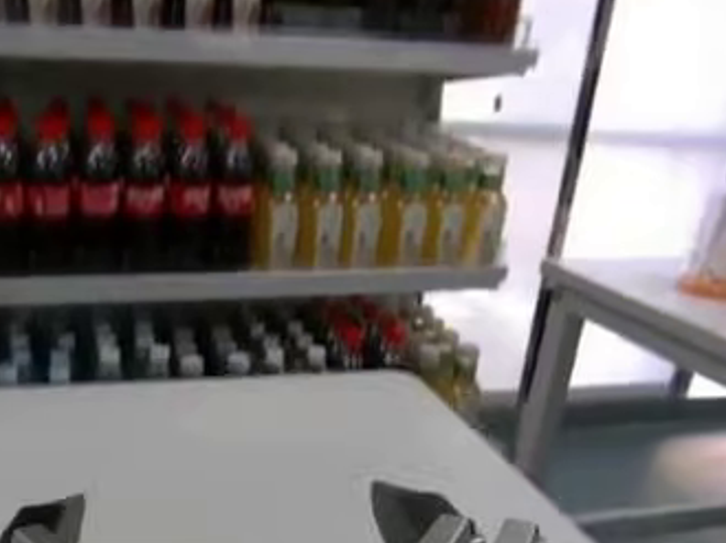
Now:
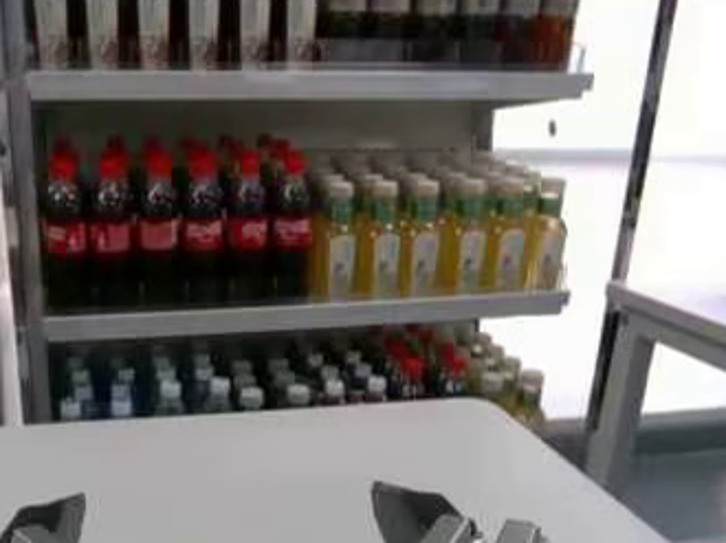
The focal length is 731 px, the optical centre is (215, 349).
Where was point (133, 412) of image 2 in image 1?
[71, 377]
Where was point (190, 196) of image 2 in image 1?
[132, 160]
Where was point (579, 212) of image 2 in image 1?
[521, 189]
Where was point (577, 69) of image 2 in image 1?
[522, 44]
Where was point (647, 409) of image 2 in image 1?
[574, 384]
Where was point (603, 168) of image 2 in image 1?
[546, 145]
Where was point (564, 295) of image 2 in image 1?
[501, 270]
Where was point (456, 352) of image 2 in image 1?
[397, 325]
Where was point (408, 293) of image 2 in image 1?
[349, 264]
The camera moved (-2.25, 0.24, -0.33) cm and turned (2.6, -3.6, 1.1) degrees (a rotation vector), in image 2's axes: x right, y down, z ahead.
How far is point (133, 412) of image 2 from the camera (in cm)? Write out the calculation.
In image 1: (71, 377)
Lens distortion: small
Corrected for the turn = (71, 377) rotated by (-2.6, 3.6, -1.1) degrees = (119, 412)
Parallax in x = 119 - 133 = -14 px
Pixels from centre = 119 - 215 = -96 px
Depth = (focal length · move right - pixels from centre · move ahead) / parallax = (731 · (-2.25) - (-96) · (-0.33)) / (-14) = (-1644.75 - 31.68) / (-14) = -1676.43 / (-14) = 119.7 cm
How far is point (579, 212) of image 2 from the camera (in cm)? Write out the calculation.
In image 1: (521, 189)
Lens distortion: small
Corrected for the turn = (521, 189) rotated by (-2.6, 3.6, -1.1) degrees = (570, 213)
Parallax in x = 570 - 579 = -9 px, too small to triangulate
Depth by eye ≈ 182.3 cm
